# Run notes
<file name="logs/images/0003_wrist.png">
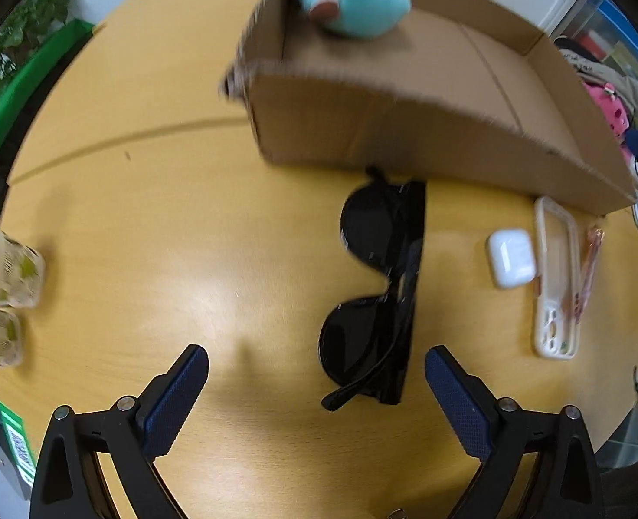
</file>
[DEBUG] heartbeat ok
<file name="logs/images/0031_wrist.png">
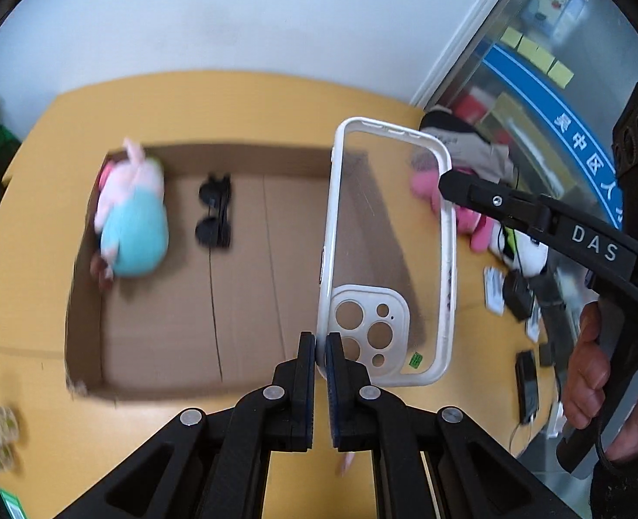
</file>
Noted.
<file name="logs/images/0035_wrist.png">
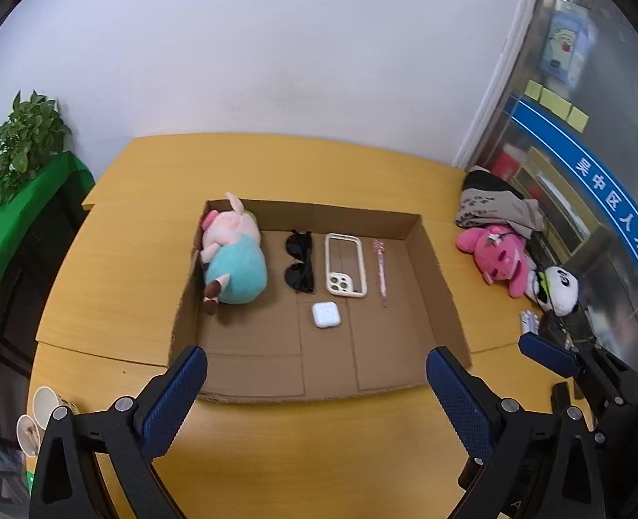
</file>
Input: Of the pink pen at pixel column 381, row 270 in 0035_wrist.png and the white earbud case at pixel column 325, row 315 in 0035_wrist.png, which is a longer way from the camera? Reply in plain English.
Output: The farther one is the pink pen.
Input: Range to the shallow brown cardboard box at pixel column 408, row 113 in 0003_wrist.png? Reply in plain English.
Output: Around 9.7 cm.
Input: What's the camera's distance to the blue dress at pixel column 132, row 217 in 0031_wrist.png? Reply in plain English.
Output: Approximately 25.0 cm.
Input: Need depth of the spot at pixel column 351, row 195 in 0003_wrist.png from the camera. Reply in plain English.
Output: Around 16.3 cm.
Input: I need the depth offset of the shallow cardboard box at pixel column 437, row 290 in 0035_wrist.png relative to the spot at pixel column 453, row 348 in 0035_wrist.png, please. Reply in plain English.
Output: Around 6.7 cm deeper.
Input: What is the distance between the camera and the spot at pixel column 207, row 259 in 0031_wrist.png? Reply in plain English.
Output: The depth is 35.9 cm.
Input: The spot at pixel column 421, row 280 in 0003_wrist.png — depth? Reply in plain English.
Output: I'd estimate 15.9 cm.
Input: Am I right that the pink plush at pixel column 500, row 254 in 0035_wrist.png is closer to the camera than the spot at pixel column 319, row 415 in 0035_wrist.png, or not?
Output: No
